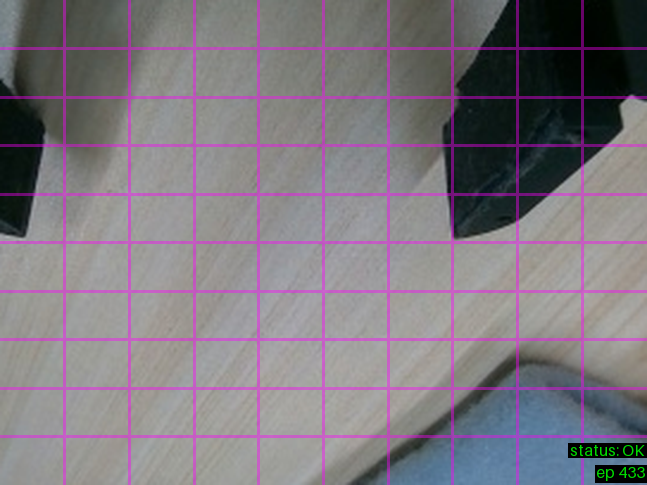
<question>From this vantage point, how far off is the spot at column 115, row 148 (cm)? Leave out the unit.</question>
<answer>10.2</answer>
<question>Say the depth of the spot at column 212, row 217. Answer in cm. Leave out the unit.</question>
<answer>11.1</answer>
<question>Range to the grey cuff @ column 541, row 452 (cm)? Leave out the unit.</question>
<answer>12.7</answer>
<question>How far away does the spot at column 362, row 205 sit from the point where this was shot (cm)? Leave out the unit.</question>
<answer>11.2</answer>
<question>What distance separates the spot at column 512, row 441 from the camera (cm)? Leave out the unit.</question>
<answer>12.6</answer>
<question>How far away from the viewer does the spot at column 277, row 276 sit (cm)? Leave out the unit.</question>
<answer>11.9</answer>
